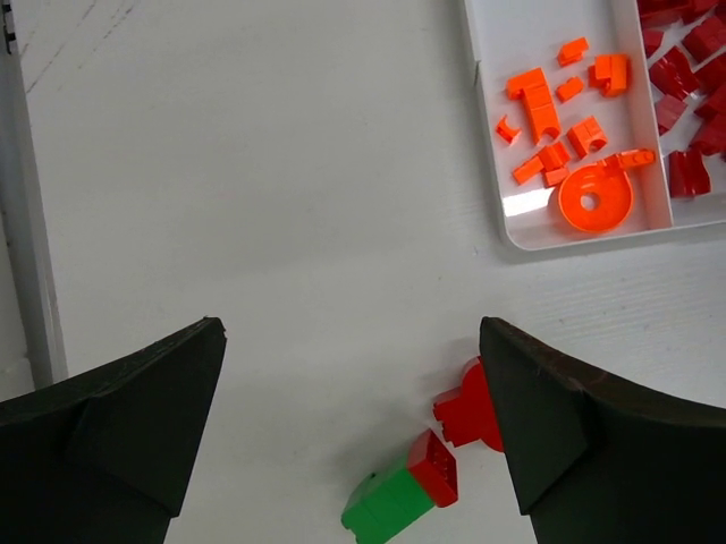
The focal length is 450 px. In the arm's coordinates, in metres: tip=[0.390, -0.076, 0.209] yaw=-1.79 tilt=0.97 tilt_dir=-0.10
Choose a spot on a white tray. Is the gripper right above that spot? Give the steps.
White tray: at (517, 36)
Going straight down, the gripper lands at: (403, 317)
Error right in the picture ≈ 0.087 m
Error up in the picture ≈ 0.206 m
Picture right, in the arm's axes = (cos(yaw), sin(yaw)) = (cos(-1.79), sin(-1.79)) = (-0.217, -0.976)
Picture up, in the arm's axes = (-sin(yaw), cos(yaw)) = (0.976, -0.217)
Move = error right * picture right + error up * picture up = 0.087 * (-0.217, -0.976) + 0.206 * (0.976, -0.217) = (0.182, -0.130) m
New position = tip + move = (0.390, -0.076) + (0.182, -0.130) = (0.572, -0.206) m
Distance to move = sqrt(0.182^2 + (-0.130)^2) = 0.224 m
Lined up (within 0.02 m)? 0.224 >= 0.02, so no
